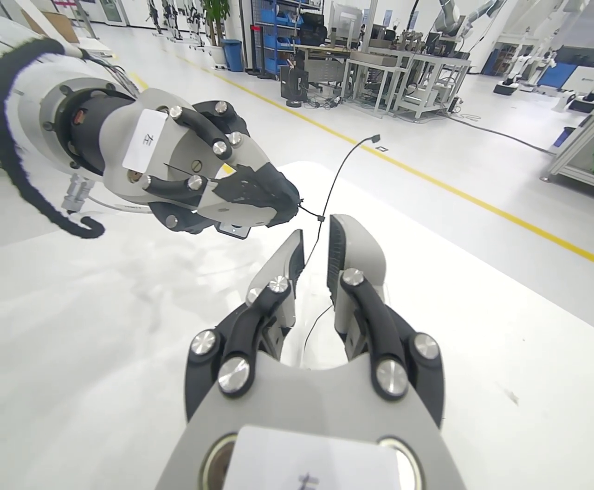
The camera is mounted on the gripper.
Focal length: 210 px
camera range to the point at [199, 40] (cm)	504.3
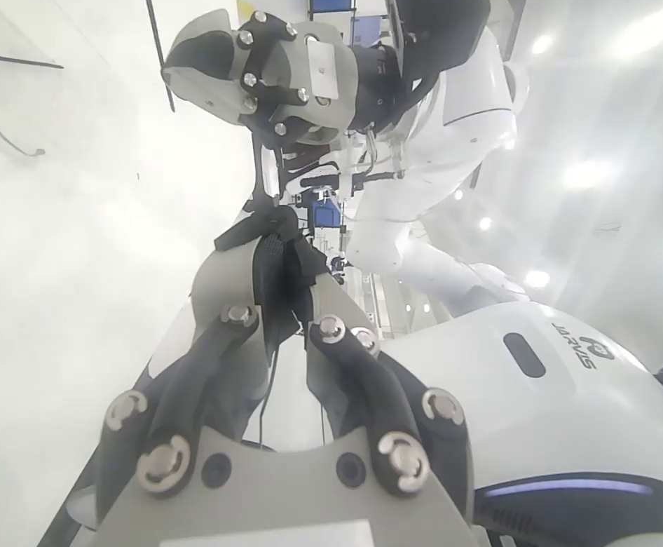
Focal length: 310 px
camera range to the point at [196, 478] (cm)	6.1
